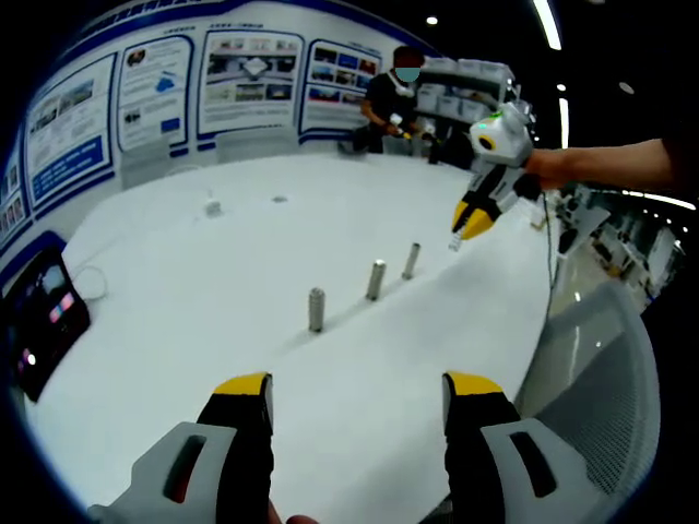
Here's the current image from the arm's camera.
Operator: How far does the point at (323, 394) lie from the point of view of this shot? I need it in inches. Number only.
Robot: 7.5
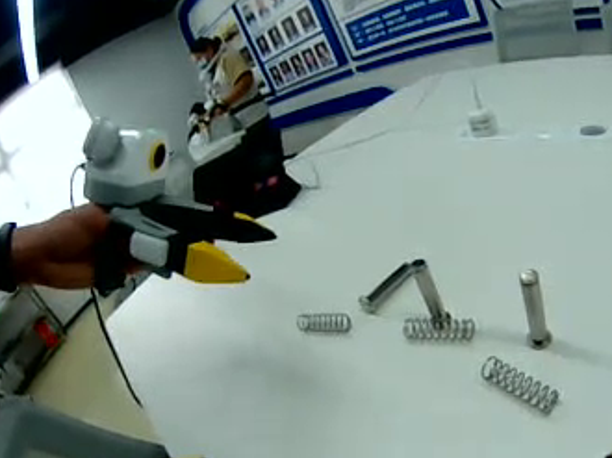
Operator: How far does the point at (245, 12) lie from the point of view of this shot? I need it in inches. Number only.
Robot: 132.3
